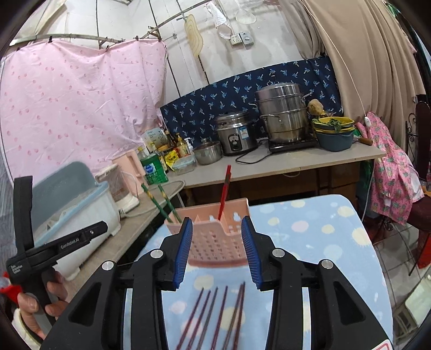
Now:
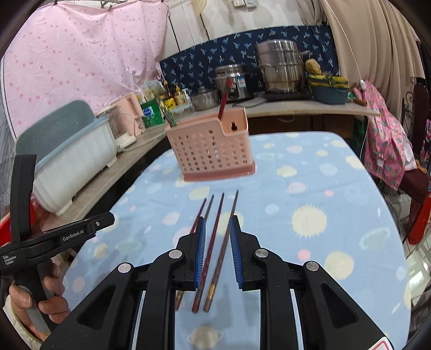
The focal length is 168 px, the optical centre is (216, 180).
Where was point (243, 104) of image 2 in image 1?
[246, 159]
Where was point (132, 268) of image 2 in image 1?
on the gripper
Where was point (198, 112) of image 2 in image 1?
[202, 168]
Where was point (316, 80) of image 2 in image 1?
[320, 126]
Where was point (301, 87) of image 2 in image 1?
[305, 133]
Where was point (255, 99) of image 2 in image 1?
[258, 149]
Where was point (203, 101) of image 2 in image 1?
[205, 155]
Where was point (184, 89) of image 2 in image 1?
[187, 138]
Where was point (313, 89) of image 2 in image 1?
[317, 135]
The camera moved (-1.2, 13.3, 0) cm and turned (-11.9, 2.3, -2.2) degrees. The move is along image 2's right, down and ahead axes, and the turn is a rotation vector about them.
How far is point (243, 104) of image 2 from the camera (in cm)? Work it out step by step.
Match in image 1: (246, 159)
Lens distortion: too large to triangulate
Estimated depth ≈ 91.5 cm
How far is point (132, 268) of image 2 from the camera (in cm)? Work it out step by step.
Match in image 1: it moves with the camera, so can't triangulate
Estimated depth ≈ 6.4 cm
